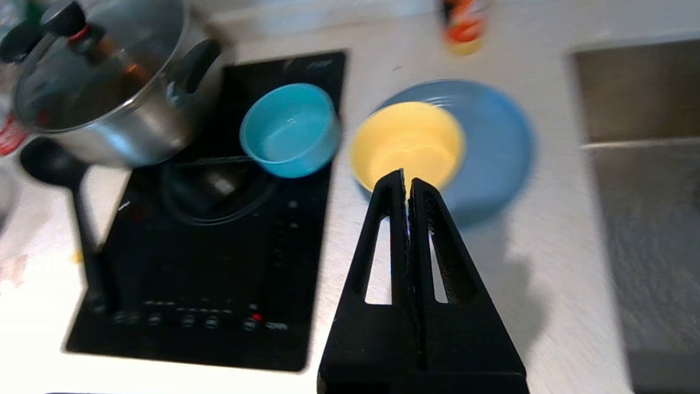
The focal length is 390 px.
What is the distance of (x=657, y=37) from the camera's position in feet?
1.467

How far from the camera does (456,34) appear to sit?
48.0 centimetres

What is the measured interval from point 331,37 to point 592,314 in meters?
0.482

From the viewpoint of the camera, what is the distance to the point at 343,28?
57.7 cm

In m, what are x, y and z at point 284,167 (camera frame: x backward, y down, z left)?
(-0.439, -0.032, 0.073)

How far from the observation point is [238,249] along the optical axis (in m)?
0.459

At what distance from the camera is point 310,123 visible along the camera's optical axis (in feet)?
1.616

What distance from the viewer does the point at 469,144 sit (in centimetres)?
43.3

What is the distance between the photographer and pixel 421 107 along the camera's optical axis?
431 millimetres

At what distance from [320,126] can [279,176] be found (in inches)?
3.14

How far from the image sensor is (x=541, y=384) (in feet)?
1.062

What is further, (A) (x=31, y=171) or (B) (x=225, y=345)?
(A) (x=31, y=171)

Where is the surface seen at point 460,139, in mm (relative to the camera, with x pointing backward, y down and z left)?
(-399, -59, -114)

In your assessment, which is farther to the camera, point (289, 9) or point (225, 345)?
point (289, 9)

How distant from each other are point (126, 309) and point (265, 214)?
0.196m

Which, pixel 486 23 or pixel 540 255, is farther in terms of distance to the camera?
pixel 486 23

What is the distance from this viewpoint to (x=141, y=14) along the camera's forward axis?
547mm

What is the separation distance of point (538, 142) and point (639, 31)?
201mm

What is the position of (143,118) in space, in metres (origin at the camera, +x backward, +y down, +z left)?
(-0.458, -0.090, 0.238)

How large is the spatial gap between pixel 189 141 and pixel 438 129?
32.9 cm
